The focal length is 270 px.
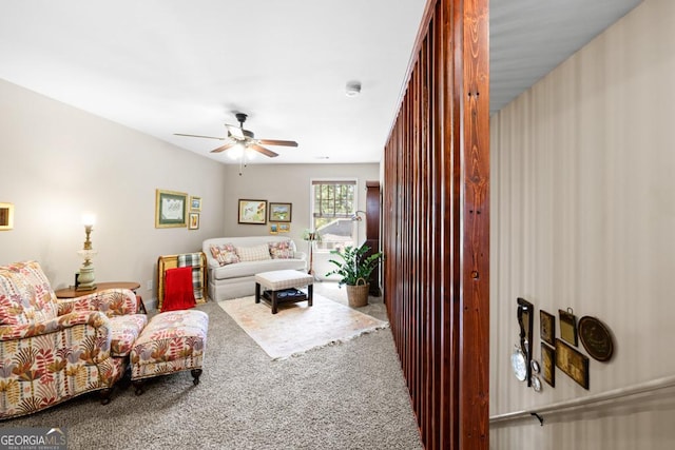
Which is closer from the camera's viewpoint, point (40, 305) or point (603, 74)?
point (603, 74)

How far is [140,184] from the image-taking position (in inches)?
155

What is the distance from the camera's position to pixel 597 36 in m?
1.63

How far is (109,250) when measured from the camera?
11.5ft

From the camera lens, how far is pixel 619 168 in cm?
157

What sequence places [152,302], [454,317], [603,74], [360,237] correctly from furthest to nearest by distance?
[360,237] > [152,302] > [603,74] > [454,317]

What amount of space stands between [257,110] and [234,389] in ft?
9.05

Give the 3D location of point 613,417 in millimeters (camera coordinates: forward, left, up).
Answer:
(1586, -1612, -1128)

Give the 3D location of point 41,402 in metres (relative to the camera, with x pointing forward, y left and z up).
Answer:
(1.82, 1.99, -1.19)

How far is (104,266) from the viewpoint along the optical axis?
3.47m

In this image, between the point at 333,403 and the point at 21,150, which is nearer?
the point at 333,403

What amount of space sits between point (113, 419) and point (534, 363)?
318cm

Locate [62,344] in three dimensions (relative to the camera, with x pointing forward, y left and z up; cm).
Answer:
(187, 189, -82)

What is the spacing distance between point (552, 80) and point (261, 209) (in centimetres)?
527

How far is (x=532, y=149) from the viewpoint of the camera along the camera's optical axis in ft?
7.47

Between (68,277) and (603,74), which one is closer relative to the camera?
(603,74)

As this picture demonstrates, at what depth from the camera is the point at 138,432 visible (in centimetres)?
173

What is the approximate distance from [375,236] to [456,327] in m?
3.68

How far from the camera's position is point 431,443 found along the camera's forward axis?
1442 millimetres

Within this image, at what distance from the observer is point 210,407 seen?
1.97 m

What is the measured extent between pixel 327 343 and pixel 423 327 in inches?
62.8

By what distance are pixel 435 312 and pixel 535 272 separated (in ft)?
4.79

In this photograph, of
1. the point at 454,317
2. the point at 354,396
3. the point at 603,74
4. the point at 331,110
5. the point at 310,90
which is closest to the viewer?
the point at 454,317
